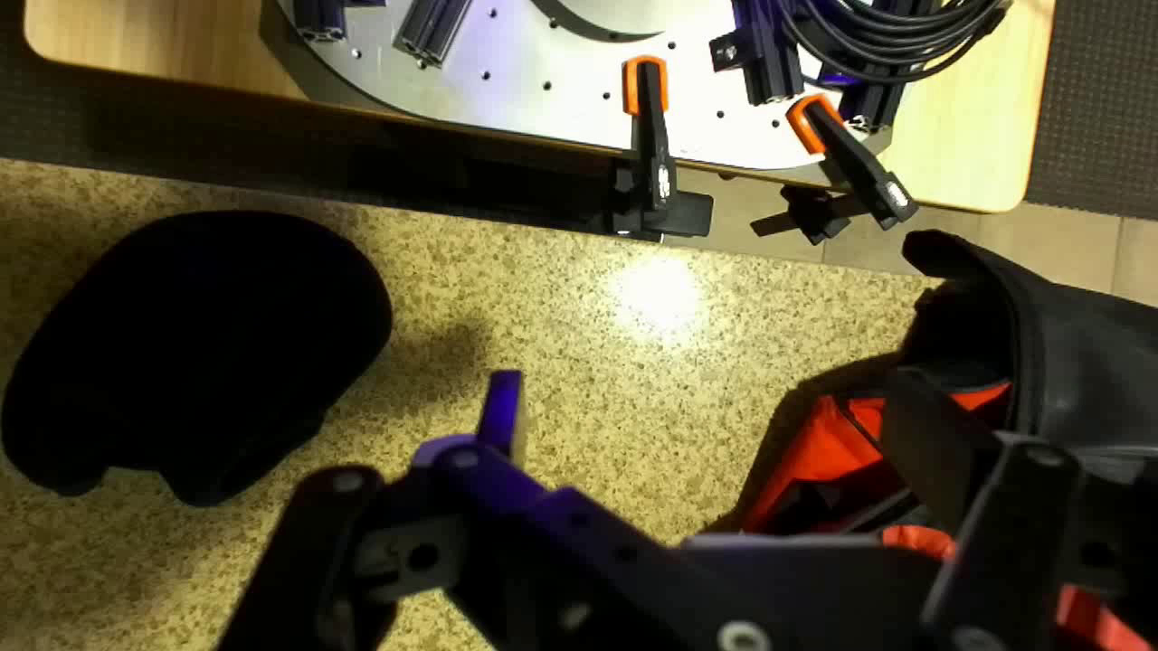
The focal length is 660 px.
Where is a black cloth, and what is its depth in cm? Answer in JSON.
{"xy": [194, 355], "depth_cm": 34.0}
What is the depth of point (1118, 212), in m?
1.538
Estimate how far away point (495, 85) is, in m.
0.433
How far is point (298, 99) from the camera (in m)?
0.426
